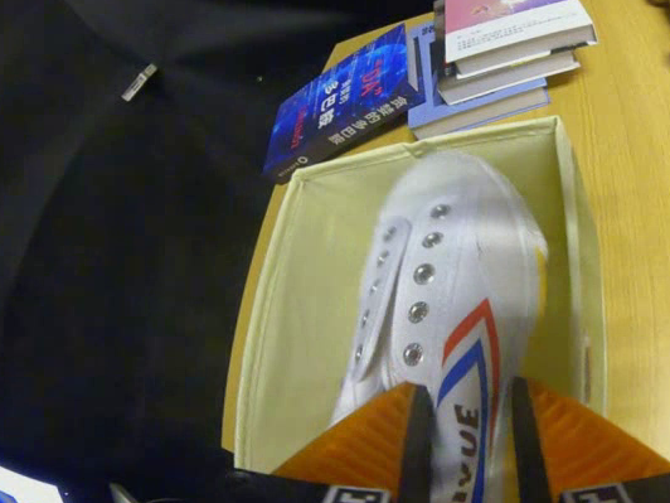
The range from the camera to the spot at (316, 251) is 11.7 inches.
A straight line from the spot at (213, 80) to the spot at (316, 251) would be 34.0 inches long.
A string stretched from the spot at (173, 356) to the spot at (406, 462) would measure 35.6 inches.
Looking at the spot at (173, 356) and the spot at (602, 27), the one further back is the spot at (173, 356).
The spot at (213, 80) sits 37.1 inches from the camera.
